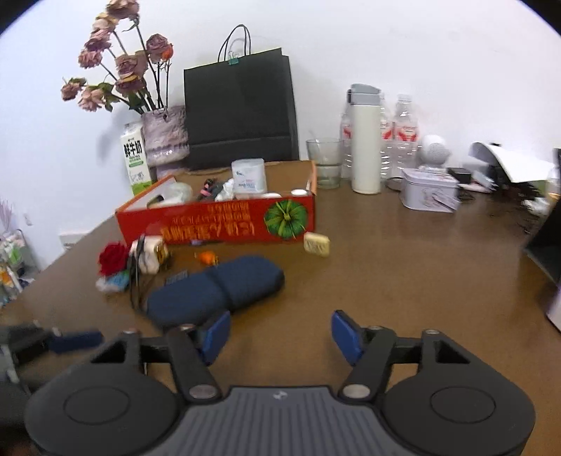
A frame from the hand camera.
Locate the white thermos and estimate the distance from the camera (millimetres). (Use unknown if it's out of view.)
(364, 140), 472 millimetres
